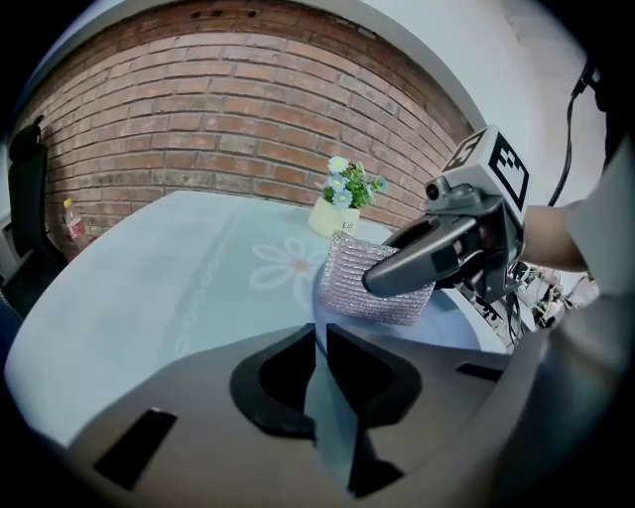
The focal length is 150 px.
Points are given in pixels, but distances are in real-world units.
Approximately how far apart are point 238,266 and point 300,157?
396mm

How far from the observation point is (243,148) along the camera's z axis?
360mm

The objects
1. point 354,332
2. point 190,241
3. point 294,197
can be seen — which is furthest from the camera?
point 294,197

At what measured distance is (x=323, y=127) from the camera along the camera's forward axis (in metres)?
0.38

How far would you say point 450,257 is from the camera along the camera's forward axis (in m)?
0.09

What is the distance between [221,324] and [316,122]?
20.90 inches

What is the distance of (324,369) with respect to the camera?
0.12 meters

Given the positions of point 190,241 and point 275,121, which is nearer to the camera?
point 190,241

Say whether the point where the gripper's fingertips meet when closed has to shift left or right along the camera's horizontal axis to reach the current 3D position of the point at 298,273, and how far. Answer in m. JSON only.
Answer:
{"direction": "left", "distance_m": 0.037}

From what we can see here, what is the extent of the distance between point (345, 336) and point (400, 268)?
0.208ft

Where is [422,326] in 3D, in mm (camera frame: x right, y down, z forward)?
(145, 104, 172)

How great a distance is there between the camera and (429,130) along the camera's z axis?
43.4 centimetres

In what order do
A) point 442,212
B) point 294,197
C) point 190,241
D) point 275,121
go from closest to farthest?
1. point 442,212
2. point 190,241
3. point 275,121
4. point 294,197

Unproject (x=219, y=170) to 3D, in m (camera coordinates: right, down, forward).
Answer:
(-0.300, -0.252, 0.373)

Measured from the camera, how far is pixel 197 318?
0.363 feet

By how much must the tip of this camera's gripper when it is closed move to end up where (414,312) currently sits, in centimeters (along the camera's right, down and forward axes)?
(9.1, 0.8, 2.4)

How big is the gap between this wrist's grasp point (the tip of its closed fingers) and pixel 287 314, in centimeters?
5.8

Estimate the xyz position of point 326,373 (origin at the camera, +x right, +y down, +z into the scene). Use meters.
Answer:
(0.008, 0.112, 0.116)

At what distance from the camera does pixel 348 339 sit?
79 mm

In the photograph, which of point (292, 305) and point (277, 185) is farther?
point (277, 185)

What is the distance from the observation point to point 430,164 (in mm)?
527

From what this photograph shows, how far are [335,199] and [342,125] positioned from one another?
340mm

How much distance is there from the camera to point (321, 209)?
12.79 inches

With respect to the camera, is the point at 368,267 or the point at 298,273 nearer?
the point at 368,267

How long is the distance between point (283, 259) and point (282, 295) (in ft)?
0.23

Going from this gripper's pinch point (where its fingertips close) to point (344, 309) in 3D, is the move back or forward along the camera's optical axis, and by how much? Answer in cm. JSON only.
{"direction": "forward", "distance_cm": 2.5}

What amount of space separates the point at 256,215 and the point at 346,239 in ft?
0.92
